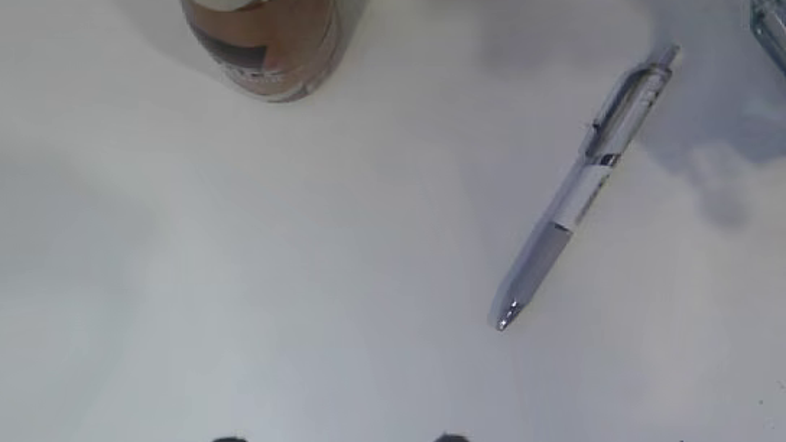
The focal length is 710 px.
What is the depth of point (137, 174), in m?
0.35
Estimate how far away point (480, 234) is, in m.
0.34
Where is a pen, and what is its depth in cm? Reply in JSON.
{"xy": [623, 114], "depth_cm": 32.4}
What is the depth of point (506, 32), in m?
0.33
